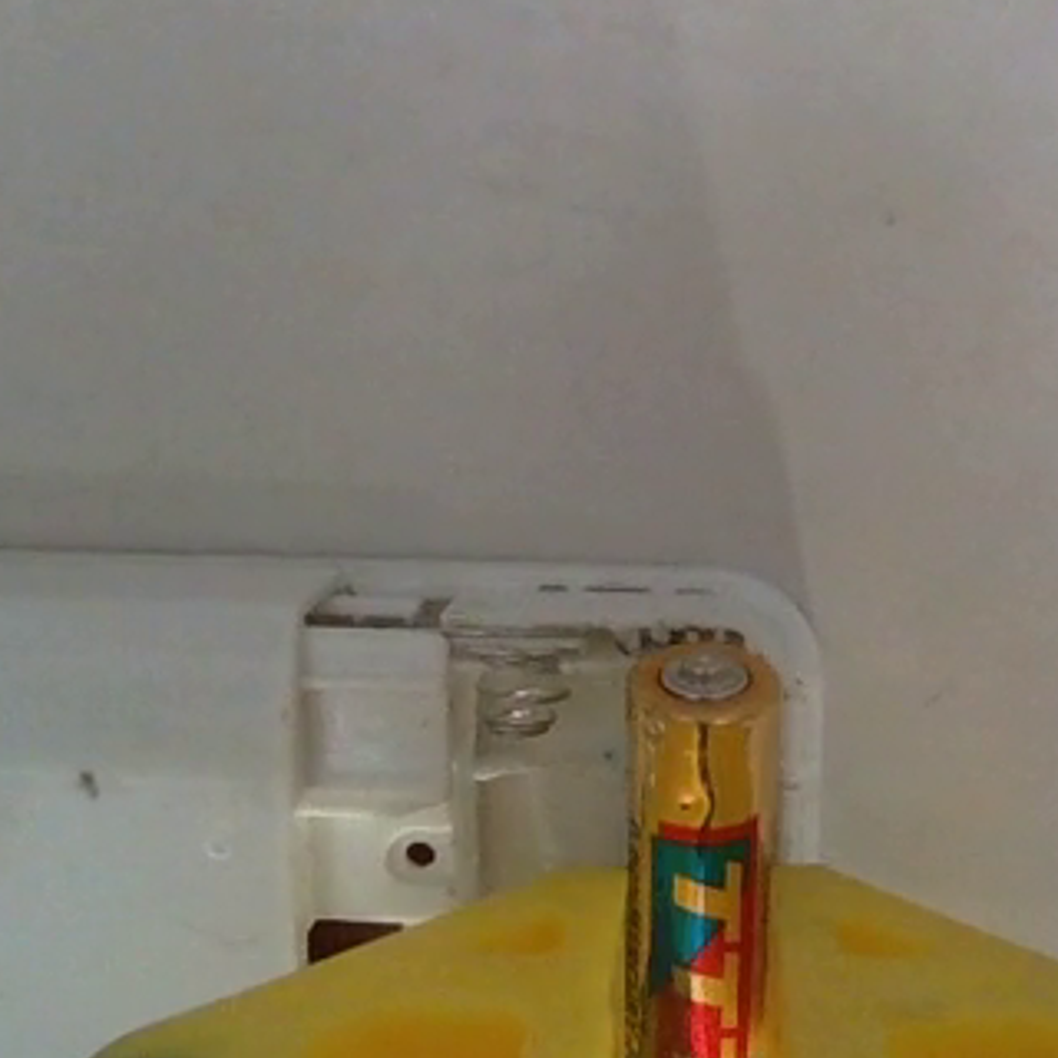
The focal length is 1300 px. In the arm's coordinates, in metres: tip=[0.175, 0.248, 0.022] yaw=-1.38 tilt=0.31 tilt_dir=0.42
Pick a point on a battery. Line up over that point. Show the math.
Battery: at (702, 702)
Going straight down, the gripper lands at: (703, 933)
Gap right in the picture ~ 0.001 m
Gap up in the picture ~ 0.020 m
Picture right, in the arm's axes = (cos(yaw), sin(yaw)) = (cos(-1.38), sin(-1.38)) = (0.190, -0.982)
Picture up, in the arm's axes = (-sin(yaw), cos(yaw)) = (0.982, 0.190)
Move = gap right * picture right + gap up * picture up = 0.001 * (0.190, -0.982) + 0.020 * (0.982, 0.190) = (0.020, 0.003) m
Target = tip + move = (0.175, 0.248) + (0.020, 0.003) = (0.195, 0.251) m
Length of the move = sqrt(0.020**2 + 0.003**2) = 0.02022 m
Lined up before moving (within 0.02 m)? 0.02022 >= 0.02, so no
